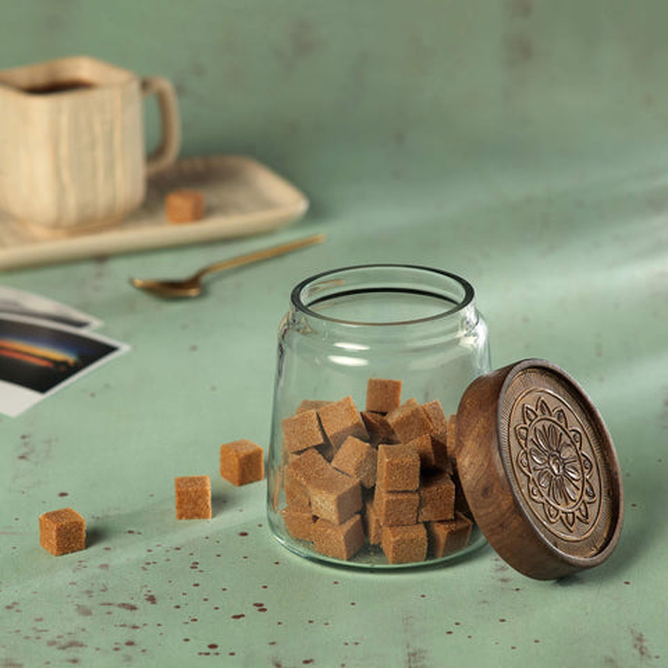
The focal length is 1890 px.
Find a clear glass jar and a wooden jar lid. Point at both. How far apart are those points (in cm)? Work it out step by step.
Clear glass jar: at (337, 373), depth ≈ 81.2 cm
Wooden jar lid: at (537, 471), depth ≈ 76.6 cm
Gap across the image ≈ 9.0 cm
Depth gap = 81.2 - 76.6 = 4.6 cm
Distance = sqrt(gap across the image^2 + depth gap^2) = sqrt(9.0^2 + 4.6^2) = 10.1 cm
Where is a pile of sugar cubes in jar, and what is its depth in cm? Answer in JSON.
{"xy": [372, 479], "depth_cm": 77.8}
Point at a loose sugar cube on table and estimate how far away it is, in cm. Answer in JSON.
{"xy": [61, 532], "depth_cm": 80.7}
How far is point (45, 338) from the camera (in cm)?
102.6
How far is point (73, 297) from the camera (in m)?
1.096
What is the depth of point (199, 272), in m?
1.116
